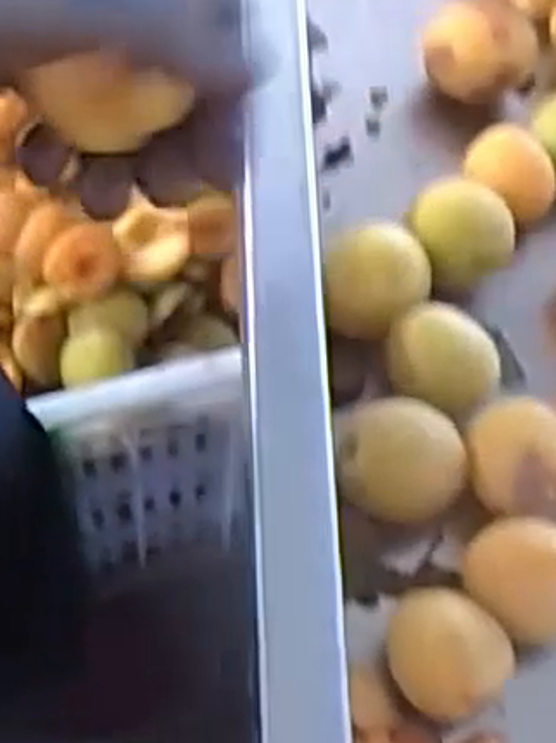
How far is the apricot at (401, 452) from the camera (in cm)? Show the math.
Endpoints: (336, 460), (467, 460)
Real size ≈ 4.5 cm
Size in the image = 467 - 336 = 131 px
Focal length ≈ 1160 px
Distance = focal length × real size / size in the image = 1160 × 4.5 / 131 = 39.8 cm
